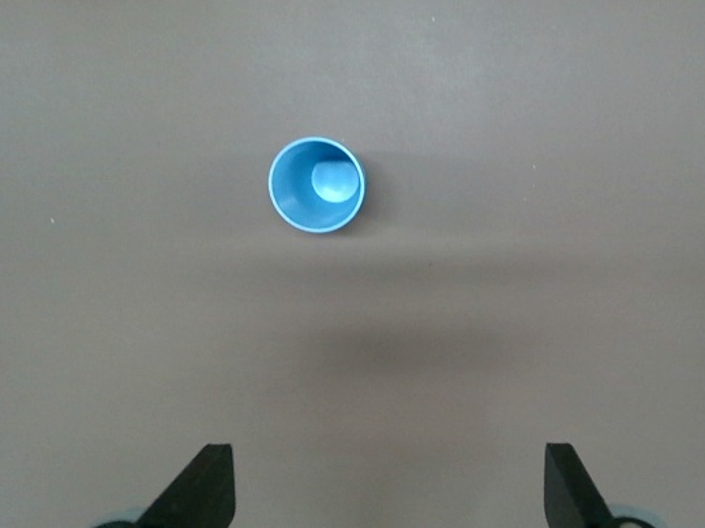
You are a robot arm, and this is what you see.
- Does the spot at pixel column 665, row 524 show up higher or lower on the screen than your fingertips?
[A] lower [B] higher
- A
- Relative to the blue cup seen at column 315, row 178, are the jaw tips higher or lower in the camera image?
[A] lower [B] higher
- A
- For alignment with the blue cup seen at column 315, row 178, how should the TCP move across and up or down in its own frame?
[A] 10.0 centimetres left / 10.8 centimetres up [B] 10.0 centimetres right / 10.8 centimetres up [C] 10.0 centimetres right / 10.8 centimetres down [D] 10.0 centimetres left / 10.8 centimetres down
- A
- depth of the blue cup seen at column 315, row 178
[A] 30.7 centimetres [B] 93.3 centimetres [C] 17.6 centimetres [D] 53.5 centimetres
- D
